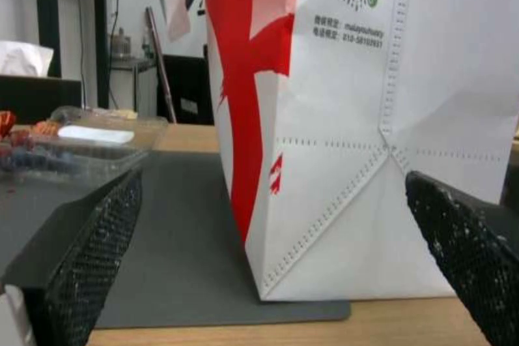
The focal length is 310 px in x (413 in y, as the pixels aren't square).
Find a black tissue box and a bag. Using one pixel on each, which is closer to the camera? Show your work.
Black tissue box: pixel (11, 94), depth ≈ 66.3 cm
Bag: pixel (350, 124), depth ≈ 22.4 cm
Comparison: 22.4 < 66.3
Answer: bag
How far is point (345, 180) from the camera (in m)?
0.23
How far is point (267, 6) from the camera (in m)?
0.22
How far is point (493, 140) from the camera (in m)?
0.24
